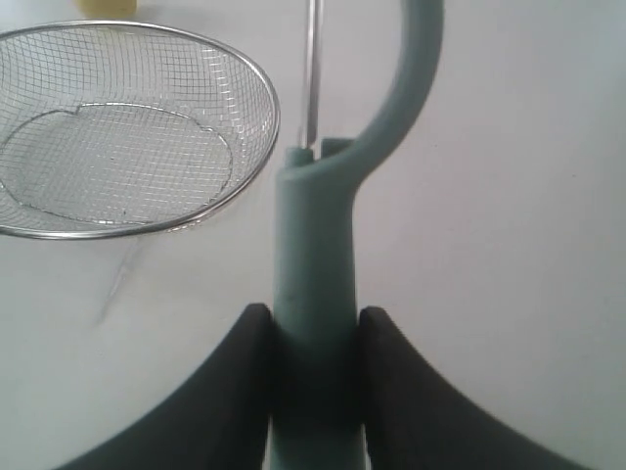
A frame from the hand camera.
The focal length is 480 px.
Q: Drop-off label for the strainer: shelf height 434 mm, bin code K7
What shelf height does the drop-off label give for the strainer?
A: The label gives a shelf height of 434 mm.
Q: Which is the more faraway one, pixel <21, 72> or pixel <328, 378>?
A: Pixel <21, 72>
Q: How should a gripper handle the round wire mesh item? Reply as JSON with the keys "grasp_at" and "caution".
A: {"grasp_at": "the sturdy metal rim", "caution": "avoid pressing on the fine mesh, which could bend"}
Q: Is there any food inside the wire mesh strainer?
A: No, it's empty.
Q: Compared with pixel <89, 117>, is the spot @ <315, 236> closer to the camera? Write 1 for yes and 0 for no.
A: 1
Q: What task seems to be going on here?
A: Handling a kitchen utensil
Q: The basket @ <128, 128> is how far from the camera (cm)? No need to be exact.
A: 44 centimetres
